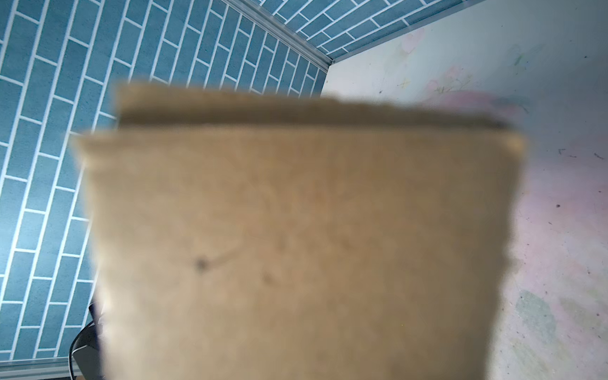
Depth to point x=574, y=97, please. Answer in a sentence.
The depth of point x=574, y=97 is 30.1cm.
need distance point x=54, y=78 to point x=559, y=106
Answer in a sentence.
Going straight from point x=54, y=78 to point x=559, y=106 covers 90.6cm.
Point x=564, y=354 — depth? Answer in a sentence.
Point x=564, y=354 lies at roughly 25.0cm from the camera.
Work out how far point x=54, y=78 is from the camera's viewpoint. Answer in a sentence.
The z-distance from the camera to point x=54, y=78 is 52.2cm.
